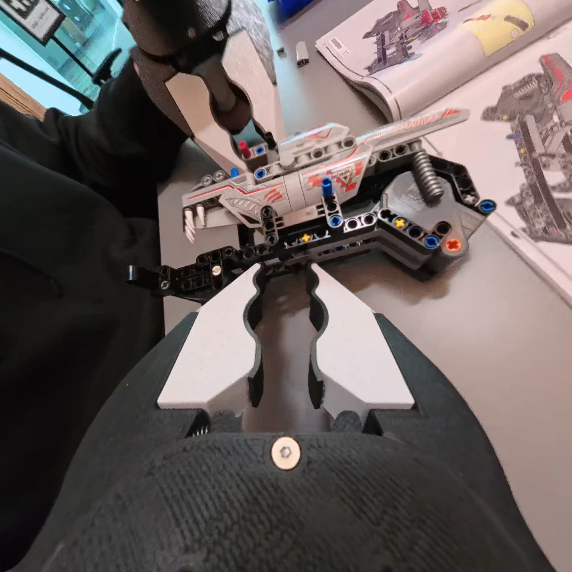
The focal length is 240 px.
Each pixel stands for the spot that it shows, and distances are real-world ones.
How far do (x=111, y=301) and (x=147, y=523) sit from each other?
238 mm

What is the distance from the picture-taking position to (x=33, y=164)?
242 millimetres

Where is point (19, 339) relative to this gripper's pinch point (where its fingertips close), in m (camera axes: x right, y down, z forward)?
(-0.192, 0.053, 0.020)

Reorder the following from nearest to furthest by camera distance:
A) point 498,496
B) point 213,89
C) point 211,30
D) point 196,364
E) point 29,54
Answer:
point 498,496 < point 196,364 < point 211,30 < point 213,89 < point 29,54

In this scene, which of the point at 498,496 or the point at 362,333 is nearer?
the point at 498,496

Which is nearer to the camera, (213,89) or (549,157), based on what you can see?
(549,157)

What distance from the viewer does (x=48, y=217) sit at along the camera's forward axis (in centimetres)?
22.5

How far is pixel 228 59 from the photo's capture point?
164mm

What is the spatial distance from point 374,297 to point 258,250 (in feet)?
0.256

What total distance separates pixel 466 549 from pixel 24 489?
260 millimetres

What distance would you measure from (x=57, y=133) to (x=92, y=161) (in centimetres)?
5.7

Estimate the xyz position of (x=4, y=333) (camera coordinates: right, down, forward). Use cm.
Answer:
(-19.7, 3.3, 16.8)

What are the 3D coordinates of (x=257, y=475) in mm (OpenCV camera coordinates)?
(-6, 37, 46)

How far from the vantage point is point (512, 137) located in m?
0.148

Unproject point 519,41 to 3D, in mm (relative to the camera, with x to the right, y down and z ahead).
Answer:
(159, -166, 163)

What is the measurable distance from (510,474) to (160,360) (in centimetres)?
14.6

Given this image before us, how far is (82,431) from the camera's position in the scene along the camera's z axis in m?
0.184

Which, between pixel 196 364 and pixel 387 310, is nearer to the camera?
pixel 196 364

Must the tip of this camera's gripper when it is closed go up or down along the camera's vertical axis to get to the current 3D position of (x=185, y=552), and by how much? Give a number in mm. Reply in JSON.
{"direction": "down", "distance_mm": 57}

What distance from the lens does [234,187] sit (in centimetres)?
13.5

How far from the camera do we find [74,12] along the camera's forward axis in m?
3.669

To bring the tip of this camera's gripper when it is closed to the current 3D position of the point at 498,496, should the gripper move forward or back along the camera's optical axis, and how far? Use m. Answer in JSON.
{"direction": "back", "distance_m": 0.106}

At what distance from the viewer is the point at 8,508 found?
15.9cm

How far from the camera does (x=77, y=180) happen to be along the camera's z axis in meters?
0.328

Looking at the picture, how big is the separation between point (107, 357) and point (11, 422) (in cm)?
6.4

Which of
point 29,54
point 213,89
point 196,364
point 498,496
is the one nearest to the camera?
point 498,496

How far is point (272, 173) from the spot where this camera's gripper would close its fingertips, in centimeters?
5.2
